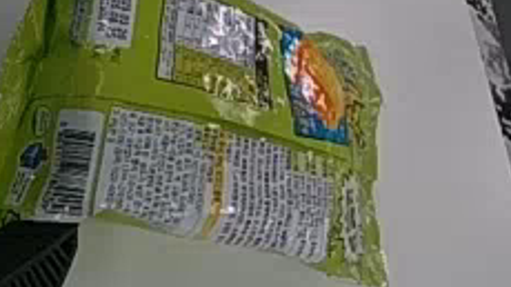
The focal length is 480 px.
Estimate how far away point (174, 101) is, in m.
0.226
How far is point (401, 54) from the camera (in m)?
0.432
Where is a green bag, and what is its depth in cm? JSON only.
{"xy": [178, 123], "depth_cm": 22.5}
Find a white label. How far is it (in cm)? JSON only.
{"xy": [61, 208], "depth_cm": 19.5}
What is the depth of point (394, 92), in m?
0.406
